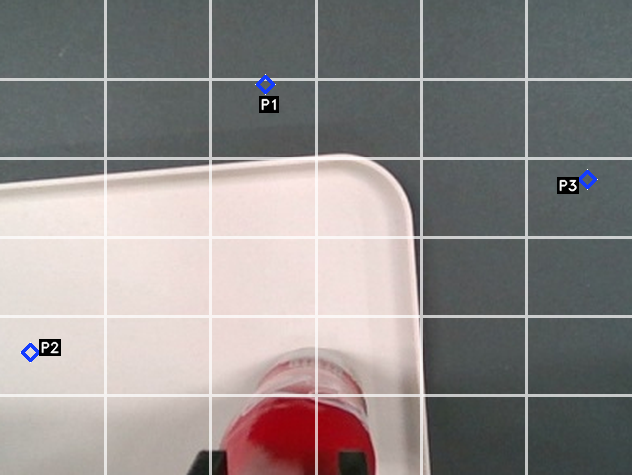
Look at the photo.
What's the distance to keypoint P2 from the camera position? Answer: about 32.4 cm
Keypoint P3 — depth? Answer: about 32.0 cm
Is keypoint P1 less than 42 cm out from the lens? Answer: yes
